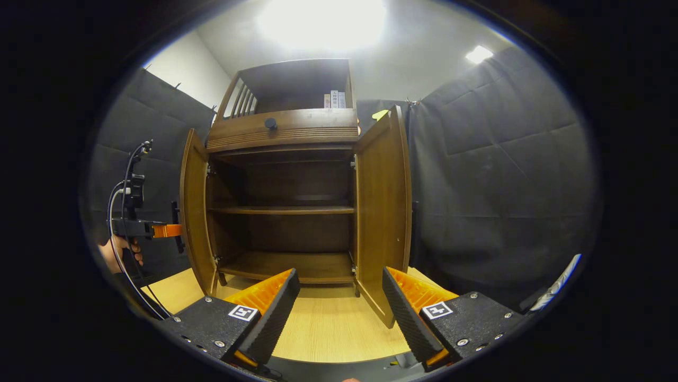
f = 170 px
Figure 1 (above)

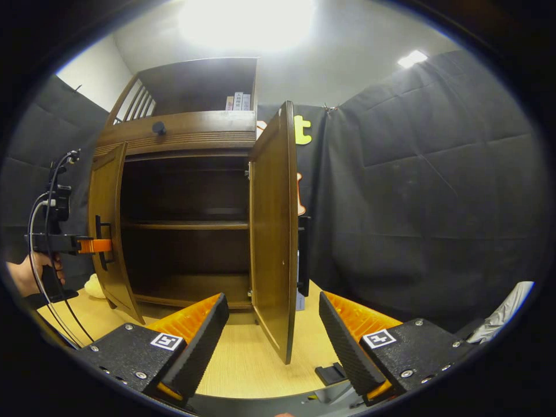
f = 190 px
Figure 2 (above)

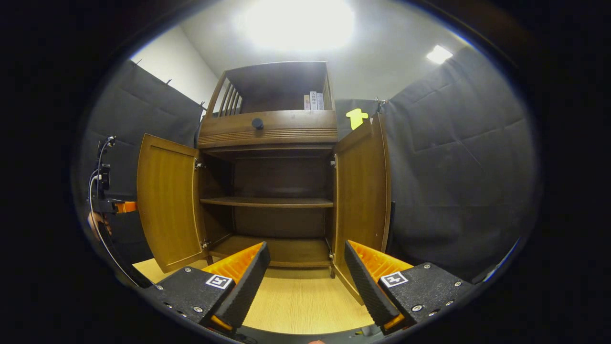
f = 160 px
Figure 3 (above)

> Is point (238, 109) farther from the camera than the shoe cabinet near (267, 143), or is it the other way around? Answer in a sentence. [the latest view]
Of point (238, 109) and the shoe cabinet near (267, 143), the camera is farther from point (238, 109).
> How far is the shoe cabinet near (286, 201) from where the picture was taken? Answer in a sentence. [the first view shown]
Looking through the camera, the shoe cabinet near (286, 201) is about 32.1 in away.
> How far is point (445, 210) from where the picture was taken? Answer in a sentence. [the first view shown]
Looking through the camera, point (445, 210) is about 32.4 in away.
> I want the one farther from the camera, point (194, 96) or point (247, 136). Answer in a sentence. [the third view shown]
When point (194, 96) and point (247, 136) are compared by camera distance, the farther is point (194, 96).
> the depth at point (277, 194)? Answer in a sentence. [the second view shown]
The distance between the lens and point (277, 194) is 10.8 in.
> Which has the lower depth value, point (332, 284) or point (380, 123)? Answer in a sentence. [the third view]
Of point (332, 284) and point (380, 123), the one in front from the camera's view is point (380, 123).
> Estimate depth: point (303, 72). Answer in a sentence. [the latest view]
Point (303, 72) sits 26.9 in from the camera.
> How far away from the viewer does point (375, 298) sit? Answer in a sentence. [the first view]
The distance between the lens and point (375, 298) is 14.2 in.
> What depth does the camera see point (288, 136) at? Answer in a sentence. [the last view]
The distance from the camera to point (288, 136) comes out to 20.5 in.
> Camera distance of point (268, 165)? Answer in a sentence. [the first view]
The estimated depth of point (268, 165) from the camera is 31.8 in.
